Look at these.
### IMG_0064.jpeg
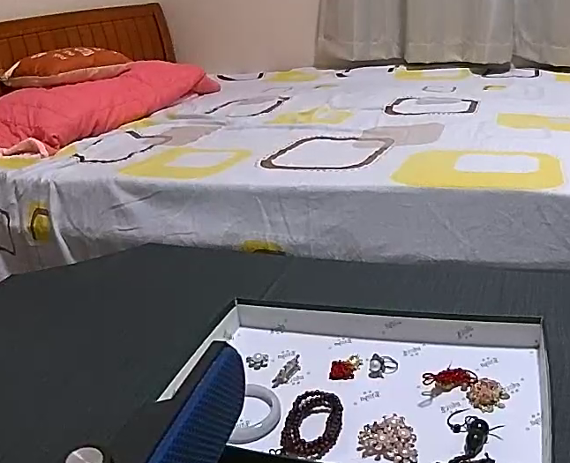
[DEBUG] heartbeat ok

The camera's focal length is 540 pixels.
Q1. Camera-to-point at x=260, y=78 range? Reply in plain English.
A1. That's 2206 mm.

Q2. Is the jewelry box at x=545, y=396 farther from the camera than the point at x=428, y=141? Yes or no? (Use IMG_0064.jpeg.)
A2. no

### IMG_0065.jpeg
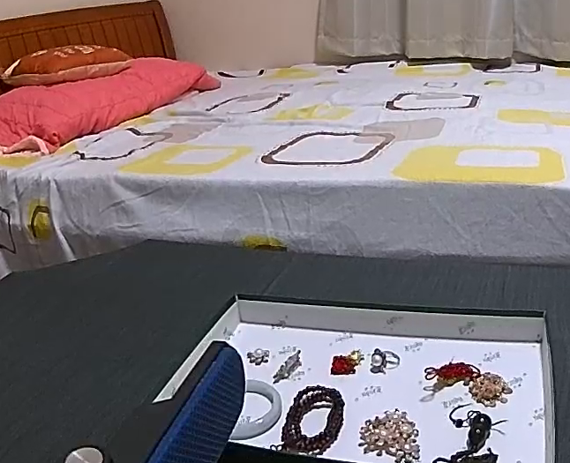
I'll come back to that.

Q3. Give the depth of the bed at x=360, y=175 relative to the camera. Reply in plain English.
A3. Approximately 809 mm.

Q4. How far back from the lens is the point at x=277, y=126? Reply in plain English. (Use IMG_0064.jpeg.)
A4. It's about 1289 mm away.

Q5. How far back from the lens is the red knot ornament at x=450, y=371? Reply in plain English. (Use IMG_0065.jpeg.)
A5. I'd estimate 456 mm.

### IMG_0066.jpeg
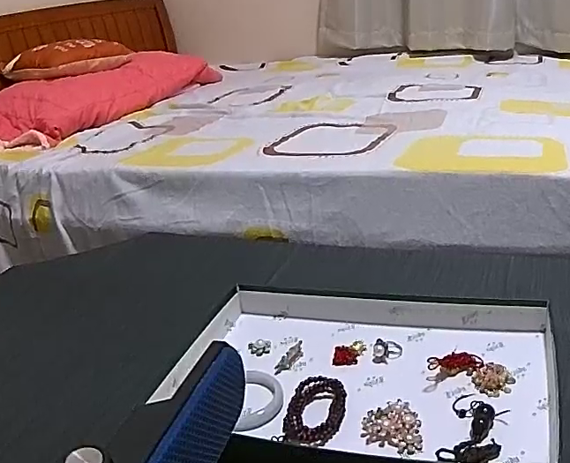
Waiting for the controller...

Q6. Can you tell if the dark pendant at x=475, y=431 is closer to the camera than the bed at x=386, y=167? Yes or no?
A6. yes

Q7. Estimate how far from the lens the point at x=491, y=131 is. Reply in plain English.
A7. Maybe 902 mm.

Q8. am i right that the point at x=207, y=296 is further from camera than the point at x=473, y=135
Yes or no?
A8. no

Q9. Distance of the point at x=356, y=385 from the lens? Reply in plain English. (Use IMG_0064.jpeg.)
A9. Maybe 484 mm.

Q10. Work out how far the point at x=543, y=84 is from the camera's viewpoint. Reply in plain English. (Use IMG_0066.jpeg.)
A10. Estimated at 1357 mm.

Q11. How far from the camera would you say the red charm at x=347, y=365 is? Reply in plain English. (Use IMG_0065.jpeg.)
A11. The depth is 494 mm.

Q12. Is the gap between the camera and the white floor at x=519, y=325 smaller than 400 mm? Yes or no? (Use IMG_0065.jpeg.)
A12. no

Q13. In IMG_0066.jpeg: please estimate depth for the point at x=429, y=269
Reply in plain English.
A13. Roughly 672 mm from the viewpoint.

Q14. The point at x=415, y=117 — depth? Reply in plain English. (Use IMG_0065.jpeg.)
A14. 1171 mm.

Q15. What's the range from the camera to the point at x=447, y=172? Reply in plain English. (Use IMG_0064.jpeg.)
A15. It's roughly 798 mm from the lens.

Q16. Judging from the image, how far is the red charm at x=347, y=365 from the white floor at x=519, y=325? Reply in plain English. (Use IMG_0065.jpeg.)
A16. Around 170 mm.

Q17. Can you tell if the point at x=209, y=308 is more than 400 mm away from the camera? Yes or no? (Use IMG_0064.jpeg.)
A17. yes

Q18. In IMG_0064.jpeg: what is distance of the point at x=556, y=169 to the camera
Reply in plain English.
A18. Looks like 747 mm.

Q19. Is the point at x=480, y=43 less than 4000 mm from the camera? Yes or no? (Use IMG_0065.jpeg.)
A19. yes

